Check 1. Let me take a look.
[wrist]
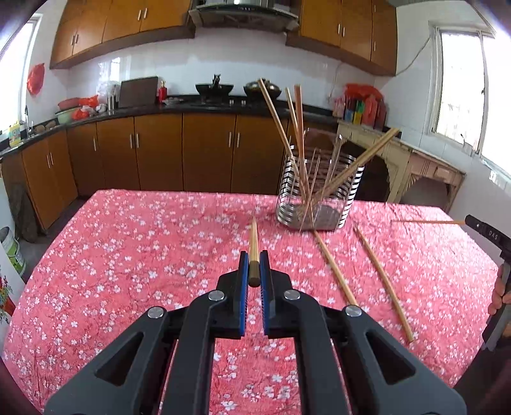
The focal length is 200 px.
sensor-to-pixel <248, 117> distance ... 1.225 meters
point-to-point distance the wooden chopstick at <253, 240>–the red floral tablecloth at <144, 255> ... 0.189 meters
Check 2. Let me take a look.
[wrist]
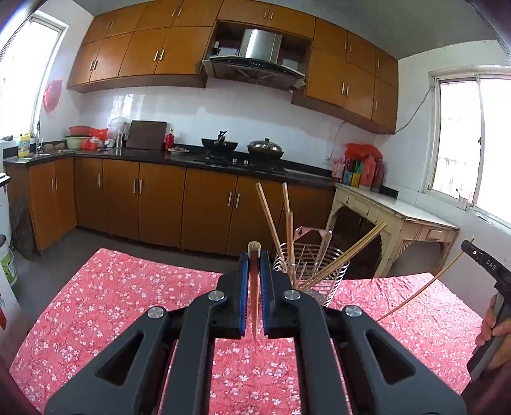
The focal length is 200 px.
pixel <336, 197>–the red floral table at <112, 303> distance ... 1.454 meters
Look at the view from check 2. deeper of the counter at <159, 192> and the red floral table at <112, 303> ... the counter
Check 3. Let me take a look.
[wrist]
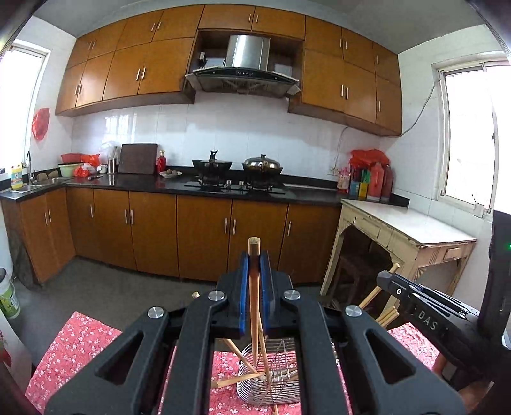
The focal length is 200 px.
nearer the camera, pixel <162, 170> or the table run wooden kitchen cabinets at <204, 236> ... the table run wooden kitchen cabinets at <204, 236>
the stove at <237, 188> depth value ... 1.356 meters
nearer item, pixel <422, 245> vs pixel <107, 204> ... pixel <422, 245>
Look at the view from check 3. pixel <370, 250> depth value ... 1.364 meters
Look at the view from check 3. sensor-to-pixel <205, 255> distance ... 1.321 meters
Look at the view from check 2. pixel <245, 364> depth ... 0.223 meters
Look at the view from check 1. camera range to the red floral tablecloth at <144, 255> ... 0.239 meters
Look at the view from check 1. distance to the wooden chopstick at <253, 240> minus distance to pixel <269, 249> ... -0.152 meters
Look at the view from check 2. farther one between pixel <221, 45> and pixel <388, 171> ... pixel <388, 171>
